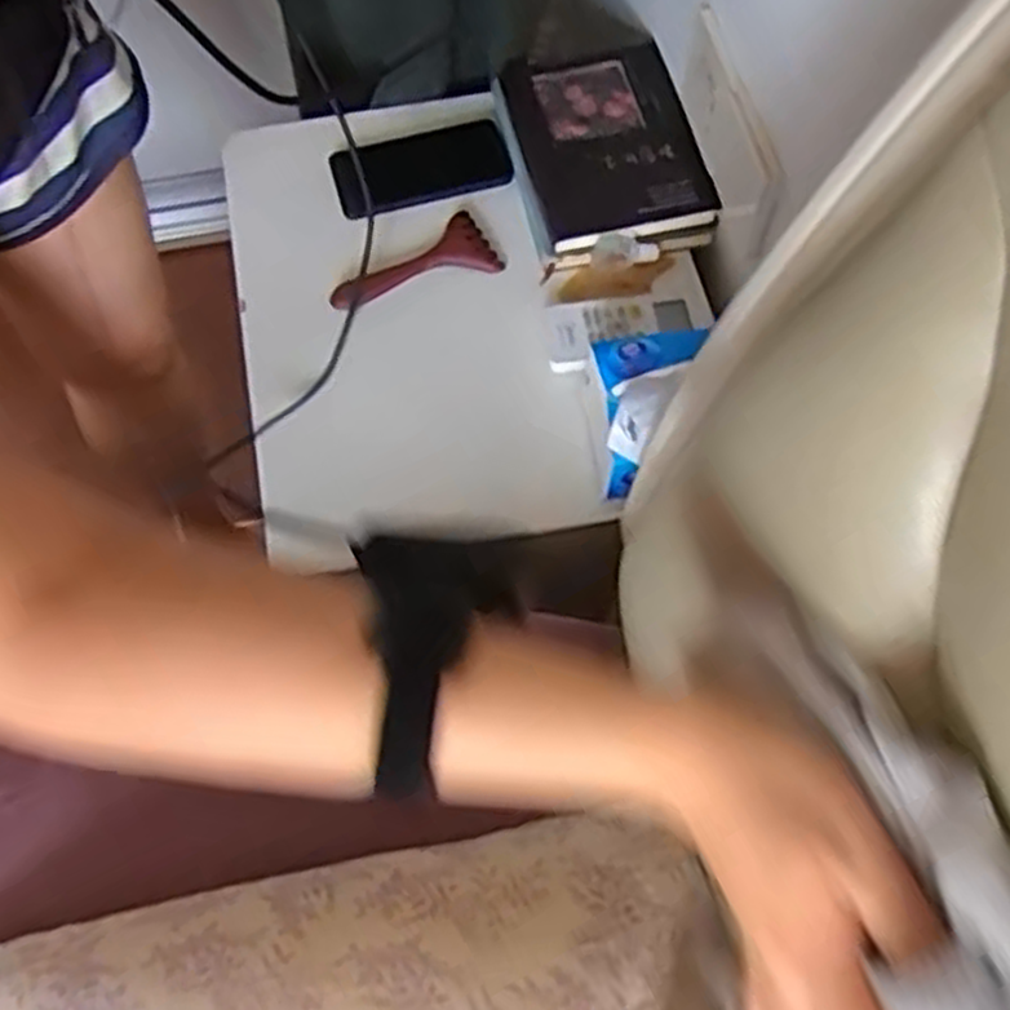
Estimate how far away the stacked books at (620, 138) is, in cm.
84.0
